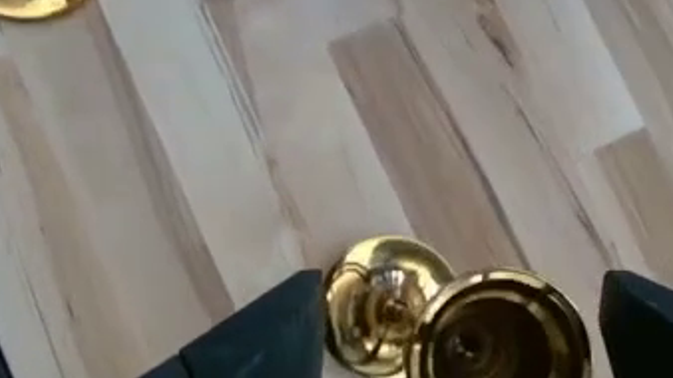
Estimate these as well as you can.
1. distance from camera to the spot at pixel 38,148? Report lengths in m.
About 0.306 m.
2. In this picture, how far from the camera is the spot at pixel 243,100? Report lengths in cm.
Approximately 31.1 cm.
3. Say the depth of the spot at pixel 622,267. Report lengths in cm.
Around 30.4 cm.
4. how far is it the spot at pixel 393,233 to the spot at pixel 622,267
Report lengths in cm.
They're about 11.5 cm apart.
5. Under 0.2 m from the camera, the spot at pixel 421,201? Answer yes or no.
no
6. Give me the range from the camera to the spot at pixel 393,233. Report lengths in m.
I'd estimate 0.304 m.
